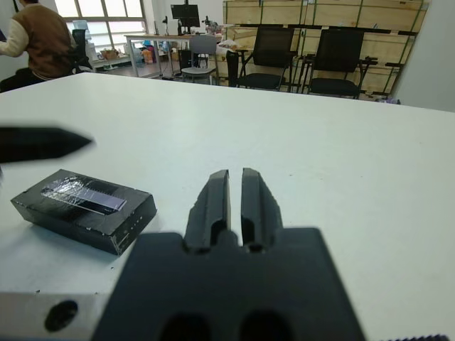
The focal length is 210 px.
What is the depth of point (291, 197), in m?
0.246
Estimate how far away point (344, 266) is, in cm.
17.6
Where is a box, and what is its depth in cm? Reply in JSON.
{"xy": [103, 214], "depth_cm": 18.2}
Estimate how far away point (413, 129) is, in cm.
42.6
